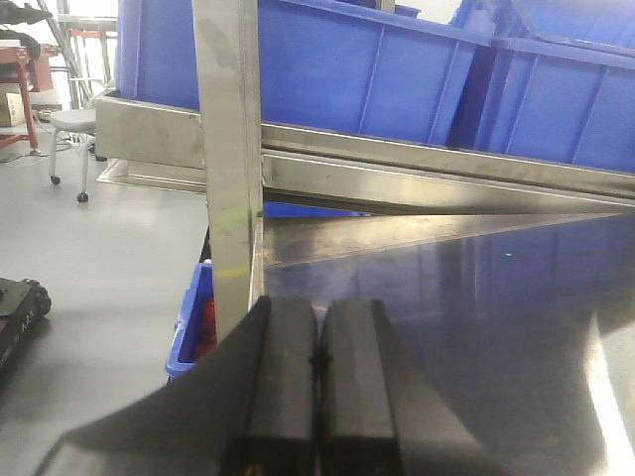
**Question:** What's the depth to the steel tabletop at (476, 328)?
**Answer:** 367 millimeters

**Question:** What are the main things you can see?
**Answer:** Steel table, shelf, post, blue bins, stool, gripper fingers

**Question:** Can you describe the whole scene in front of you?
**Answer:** A shiny steel work table stands in a room with a grey floor, and large blue bins sit on a raised metal shelf above it. A metal post rises at the table's left side, with a wheeled stool and some red-framed furniture in the background. Two dark gripper fingers reach in from the bottom of the view.

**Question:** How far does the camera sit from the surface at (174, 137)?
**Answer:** 586 millimeters

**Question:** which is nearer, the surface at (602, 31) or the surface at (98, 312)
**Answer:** the surface at (602, 31)

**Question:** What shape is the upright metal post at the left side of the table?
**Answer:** Straight, tall and narrow

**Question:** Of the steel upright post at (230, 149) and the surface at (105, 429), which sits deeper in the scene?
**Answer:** the steel upright post at (230, 149)

